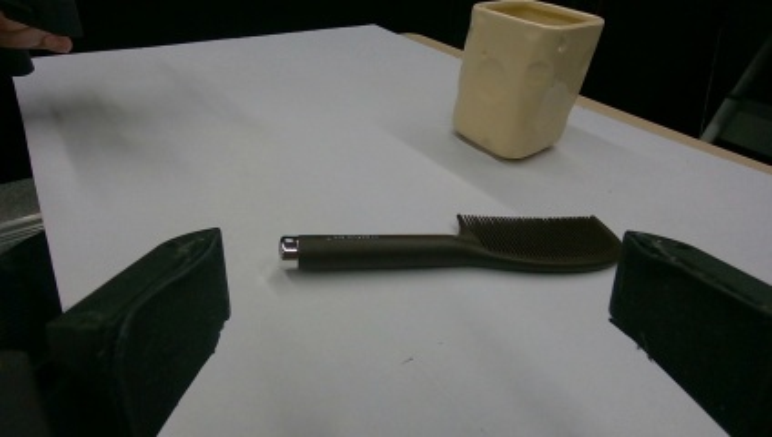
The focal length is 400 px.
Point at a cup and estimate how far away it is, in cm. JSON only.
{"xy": [527, 77], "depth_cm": 28.8}
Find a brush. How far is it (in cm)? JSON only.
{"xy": [456, 246], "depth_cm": 22.9}
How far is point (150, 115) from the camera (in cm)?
36.4
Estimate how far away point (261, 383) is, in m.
0.17
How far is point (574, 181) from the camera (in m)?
0.32
